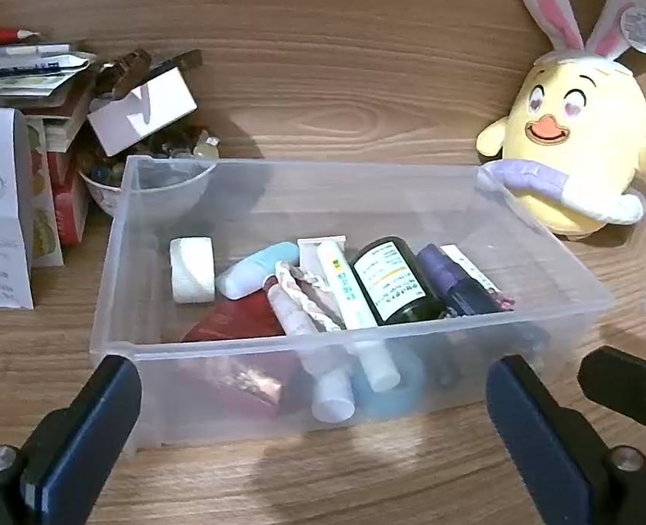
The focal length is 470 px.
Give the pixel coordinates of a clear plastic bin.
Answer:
(560, 267)

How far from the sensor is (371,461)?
0.22m

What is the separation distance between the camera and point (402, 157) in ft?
1.54

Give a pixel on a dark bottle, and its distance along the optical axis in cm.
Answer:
(396, 282), 26.2 cm

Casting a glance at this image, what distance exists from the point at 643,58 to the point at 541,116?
156 millimetres

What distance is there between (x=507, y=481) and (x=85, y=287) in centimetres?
28.2

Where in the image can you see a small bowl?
[109, 190]

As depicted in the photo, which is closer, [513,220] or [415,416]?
[415,416]

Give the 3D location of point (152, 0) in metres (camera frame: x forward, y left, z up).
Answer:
(0.310, 0.133, 0.203)

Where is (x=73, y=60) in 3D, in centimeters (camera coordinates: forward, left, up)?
(23.6, 15.0, 11.9)

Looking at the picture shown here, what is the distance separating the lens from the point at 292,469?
21.0 centimetres

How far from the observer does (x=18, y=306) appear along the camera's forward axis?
0.26 meters

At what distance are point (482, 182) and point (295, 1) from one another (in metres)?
0.21

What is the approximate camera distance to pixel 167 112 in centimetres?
30.0

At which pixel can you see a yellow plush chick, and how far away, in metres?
(575,145), 0.356 metres

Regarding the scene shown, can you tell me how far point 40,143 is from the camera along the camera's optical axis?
24.8cm

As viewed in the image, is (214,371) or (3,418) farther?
(3,418)

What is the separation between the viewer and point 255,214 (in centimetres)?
31.9

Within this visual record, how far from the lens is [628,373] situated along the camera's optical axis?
0.12m

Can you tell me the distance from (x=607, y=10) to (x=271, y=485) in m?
0.50

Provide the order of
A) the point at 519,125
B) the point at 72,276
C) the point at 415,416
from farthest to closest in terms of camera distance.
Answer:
the point at 519,125, the point at 72,276, the point at 415,416

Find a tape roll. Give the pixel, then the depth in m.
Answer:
[193, 269], 0.262 m
